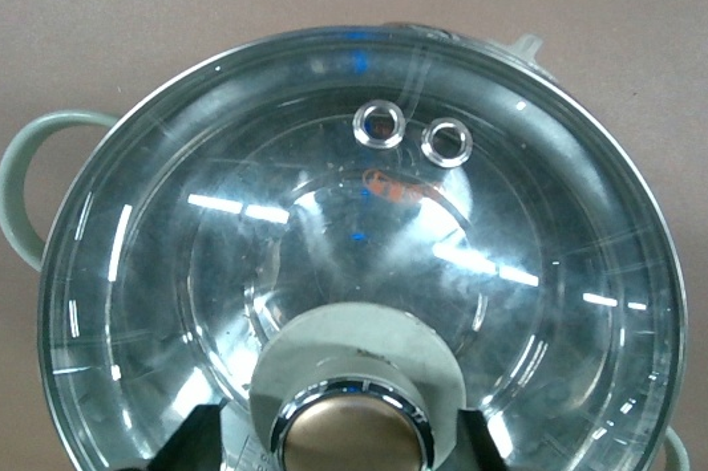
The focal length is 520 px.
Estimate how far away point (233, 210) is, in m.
0.202
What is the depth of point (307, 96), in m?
0.178
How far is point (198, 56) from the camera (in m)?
0.294
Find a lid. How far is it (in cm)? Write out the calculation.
Position in the image: (403, 169)
Endpoints: (42, 298), (682, 290)
Apparent span = √((682 - 42)² + (298 - 290)²) = 640 px
Actual span ≈ 22.9 cm
Distance from the camera = focal length · actual span / apparent span = 520 · 22.9 / 640 = 18.6 cm
